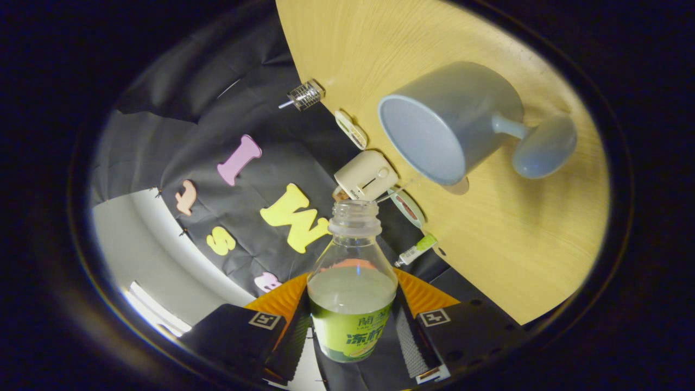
Q: Estimate the camera's range to the spot at pixel [373, 167]. Measure in centimetres.
A: 48.1 cm
Q: Compare the spot at pixel [378, 309] with the spot at pixel [241, 124]: which one is closer to the camera?
A: The spot at pixel [378, 309]
Q: Could you work out the distance between the cup at [450, 122] and the bottle at [352, 282], in centimetres?
A: 11.0 cm
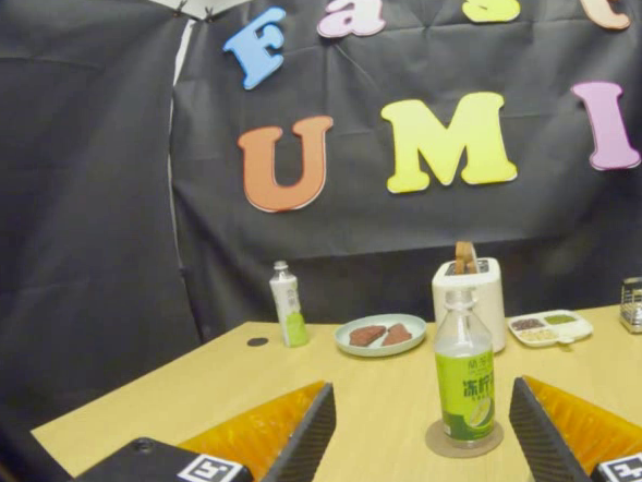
Q: Estimate the camera's range to the spot at pixel [270, 416]. Measure in centimetres.
A: 12.2 cm
Q: Compare the spot at pixel [487, 458] with the spot at pixel [619, 49]: which one is closer to the camera?
A: The spot at pixel [487, 458]
Q: Could you work out the distance between the spot at pixel [270, 416] and the spot at pixel [190, 359], in centimetres?
A: 68.5 cm
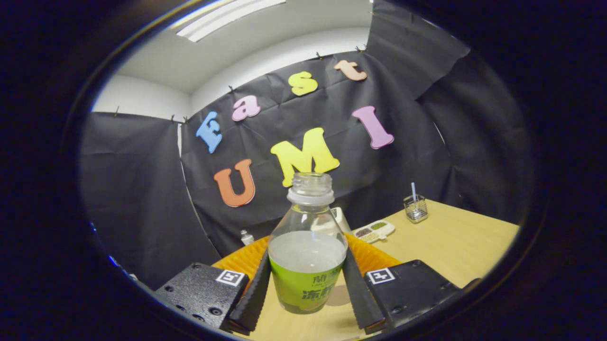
Q: Estimate the camera's range to the orange mat at [247, 260]. Measure in centimetres.
A: 8.9 cm
Q: Compare the open bottle at [307, 246] with the spot at pixel [251, 177]: which one is closer to the camera?
A: The open bottle at [307, 246]
Q: Could you work out the distance between the spot at pixel [251, 177] and the open bottle at [307, 246], in centimetres?
A: 85.4 cm
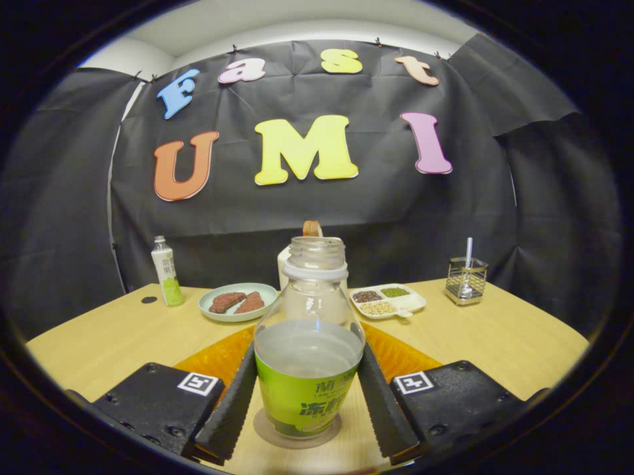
Q: Estimate the camera's range to the food plate at [237, 304]. Measure in centimetres.
A: 48.0 cm
Q: Could you work out the distance between the food plate at [237, 304] and the spot at pixel [353, 303], in centimetres?
A: 28.4 cm
